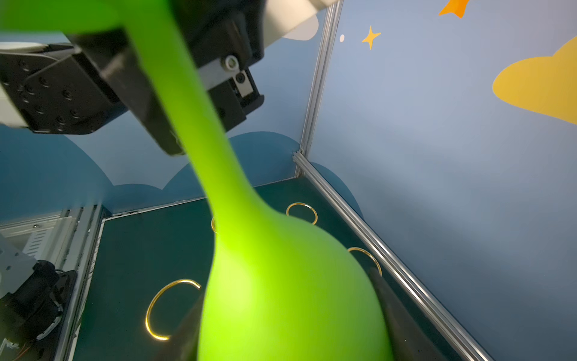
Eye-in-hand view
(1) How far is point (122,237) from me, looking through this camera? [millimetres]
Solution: 566 mm, roughly.
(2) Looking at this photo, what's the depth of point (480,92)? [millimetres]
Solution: 384 mm or so.
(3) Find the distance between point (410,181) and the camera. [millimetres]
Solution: It's roughly 529 mm from the lens.
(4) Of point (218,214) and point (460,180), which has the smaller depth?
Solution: Point (218,214).
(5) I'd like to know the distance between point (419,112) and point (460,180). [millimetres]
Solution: Estimated: 168 mm.
